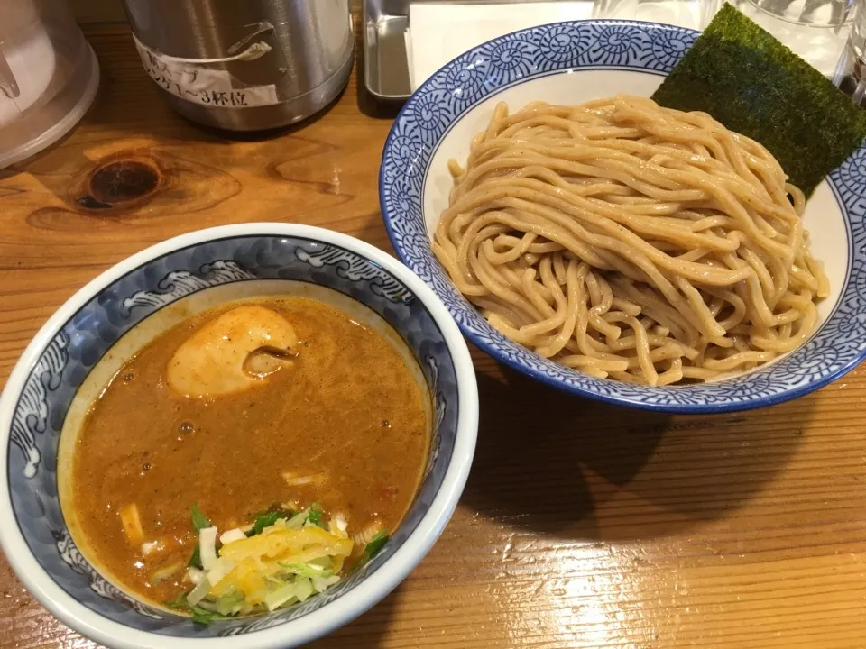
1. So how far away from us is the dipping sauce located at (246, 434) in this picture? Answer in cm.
About 31.0 cm
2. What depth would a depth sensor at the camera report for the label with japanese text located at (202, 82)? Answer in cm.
About 45.5 cm
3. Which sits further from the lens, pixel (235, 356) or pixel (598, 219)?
Pixel (598, 219)
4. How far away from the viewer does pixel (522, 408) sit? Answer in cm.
About 38.7 cm
